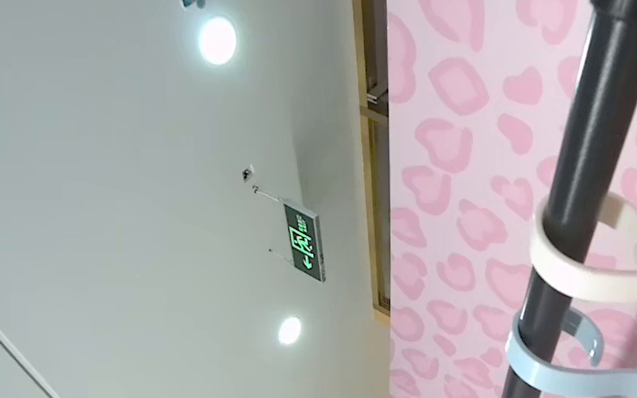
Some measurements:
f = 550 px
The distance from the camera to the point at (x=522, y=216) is 476 mm.
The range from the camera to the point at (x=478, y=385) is 635 mm.
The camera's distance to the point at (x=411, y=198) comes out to 582 mm.
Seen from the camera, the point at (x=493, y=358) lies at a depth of 593 mm.
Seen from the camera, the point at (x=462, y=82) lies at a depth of 467 mm.
